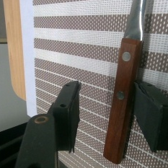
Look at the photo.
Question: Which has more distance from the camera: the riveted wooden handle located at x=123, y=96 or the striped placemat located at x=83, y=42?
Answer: the striped placemat

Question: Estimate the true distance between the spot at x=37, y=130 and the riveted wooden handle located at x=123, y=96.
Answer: 0.056 m

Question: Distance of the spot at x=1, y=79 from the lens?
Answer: 1.144 m

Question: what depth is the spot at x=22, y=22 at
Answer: 0.195 m

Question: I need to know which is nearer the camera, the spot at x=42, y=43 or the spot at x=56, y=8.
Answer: the spot at x=56, y=8

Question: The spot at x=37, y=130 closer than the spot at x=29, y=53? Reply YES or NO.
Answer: YES

